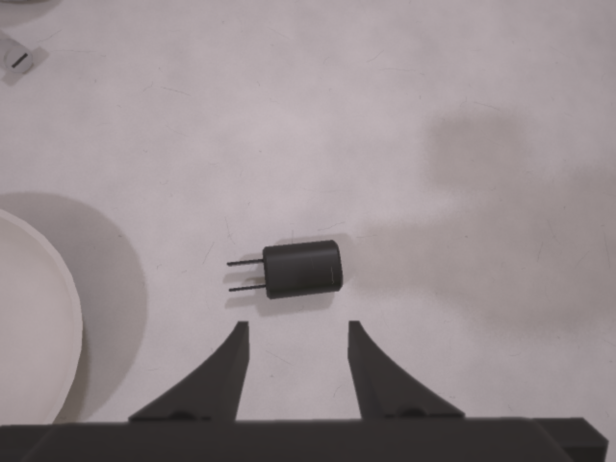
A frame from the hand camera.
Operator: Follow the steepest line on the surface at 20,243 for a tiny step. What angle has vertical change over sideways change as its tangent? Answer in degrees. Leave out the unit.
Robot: 47
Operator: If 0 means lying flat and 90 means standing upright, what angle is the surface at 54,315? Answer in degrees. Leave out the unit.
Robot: 29
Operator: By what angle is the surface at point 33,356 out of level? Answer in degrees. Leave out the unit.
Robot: 0
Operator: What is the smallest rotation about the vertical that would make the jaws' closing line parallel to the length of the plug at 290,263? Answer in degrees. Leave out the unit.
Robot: 7
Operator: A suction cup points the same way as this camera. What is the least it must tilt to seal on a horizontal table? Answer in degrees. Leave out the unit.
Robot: 13
